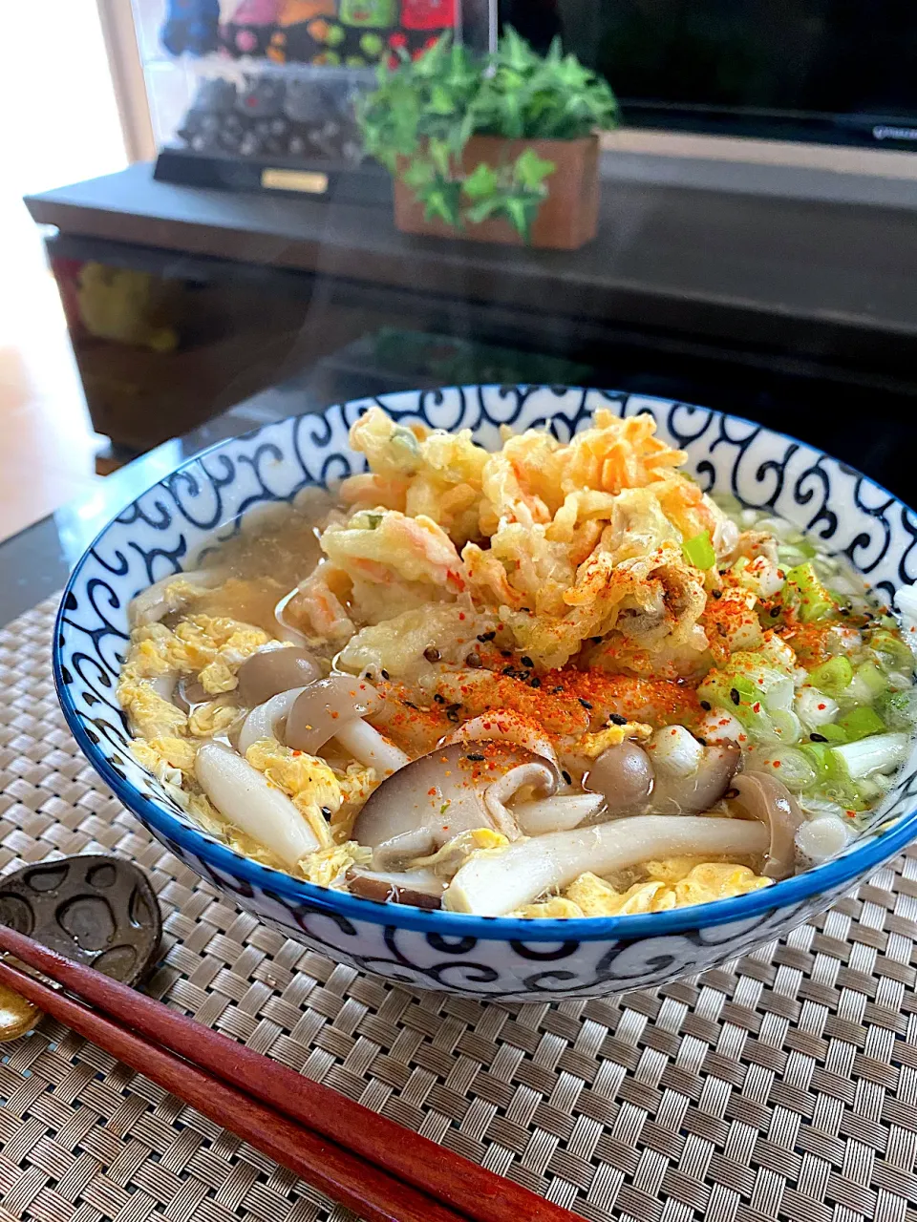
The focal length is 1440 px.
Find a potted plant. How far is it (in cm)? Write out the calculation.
Location: (492, 142)
Edges: (357, 113), (597, 166)
Span in pixels = √((597 − 357)² + (166 − 113)²) = 246 px
Physical span ≈ 16.1 cm
Depth = focal length × physical span ÷ span in pixels = 1440 × 16.1 ÷ 246 = 94.2 cm
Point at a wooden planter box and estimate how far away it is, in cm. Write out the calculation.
Location: (554, 212)
Edges: (395, 212), (598, 184)
Span in pixels = √((598 − 395)² + (212 − 184)²) = 205 px
Physical span ≈ 13.4 cm
Depth = focal length × physical span ÷ span in pixels = 1440 × 13.4 ÷ 205 = 94.1 cm
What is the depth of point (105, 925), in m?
0.597
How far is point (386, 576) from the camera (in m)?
0.658
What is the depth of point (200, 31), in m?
0.974
